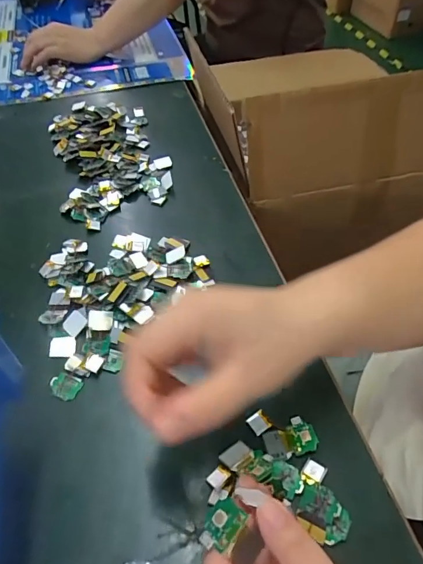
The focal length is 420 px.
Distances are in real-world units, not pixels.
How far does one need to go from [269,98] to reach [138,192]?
19.0 centimetres

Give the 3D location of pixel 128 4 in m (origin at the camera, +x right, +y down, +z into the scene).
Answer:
(-0.166, -0.553, 0.806)

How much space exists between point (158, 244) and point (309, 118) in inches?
10.01

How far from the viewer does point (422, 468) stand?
1.136 ft

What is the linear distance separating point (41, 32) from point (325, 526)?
2.533 ft

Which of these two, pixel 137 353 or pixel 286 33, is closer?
pixel 137 353

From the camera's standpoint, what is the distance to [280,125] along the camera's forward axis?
53.3 centimetres

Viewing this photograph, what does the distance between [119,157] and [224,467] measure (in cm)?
40.0

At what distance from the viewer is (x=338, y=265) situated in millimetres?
307

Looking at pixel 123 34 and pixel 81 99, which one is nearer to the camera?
pixel 81 99

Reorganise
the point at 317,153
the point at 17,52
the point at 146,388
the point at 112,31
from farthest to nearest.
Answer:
1. the point at 112,31
2. the point at 17,52
3. the point at 317,153
4. the point at 146,388

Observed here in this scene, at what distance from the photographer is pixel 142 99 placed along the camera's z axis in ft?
2.120

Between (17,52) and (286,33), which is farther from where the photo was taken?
(286,33)

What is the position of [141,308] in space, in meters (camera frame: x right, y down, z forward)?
(-0.065, 0.024, 0.386)

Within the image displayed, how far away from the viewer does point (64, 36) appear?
2.248 ft

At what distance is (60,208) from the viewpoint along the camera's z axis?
486 millimetres

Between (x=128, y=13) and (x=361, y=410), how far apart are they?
84.7 cm

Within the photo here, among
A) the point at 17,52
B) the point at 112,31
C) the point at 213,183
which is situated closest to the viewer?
the point at 213,183

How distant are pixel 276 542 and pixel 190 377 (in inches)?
3.60

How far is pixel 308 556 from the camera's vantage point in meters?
0.216

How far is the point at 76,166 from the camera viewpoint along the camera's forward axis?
534 millimetres

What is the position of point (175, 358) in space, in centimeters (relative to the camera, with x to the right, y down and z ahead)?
(-1.9, 4.0, 21.8)

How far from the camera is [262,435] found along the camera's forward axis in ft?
1.075
